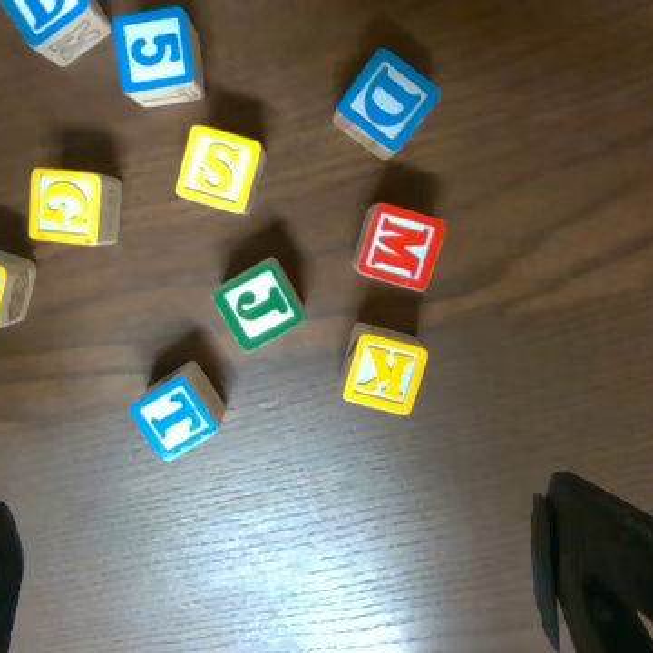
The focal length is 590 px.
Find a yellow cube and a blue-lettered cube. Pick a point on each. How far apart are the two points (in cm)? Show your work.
Yellow cube: pixel (222, 165), depth ≈ 24.1 cm
Blue-lettered cube: pixel (156, 44), depth ≈ 23.5 cm
Offset in the image plane ≈ 5.4 cm
Depth offset = 24.1 - 23.5 = 0.6 cm
Distance = sqrt(offset in the image plane^2 + depth offset^2) = sqrt(5.4^2 + 0.6^2) = 5.4 cm
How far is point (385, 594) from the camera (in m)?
0.298
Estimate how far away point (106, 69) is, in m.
0.266
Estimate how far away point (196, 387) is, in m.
0.259
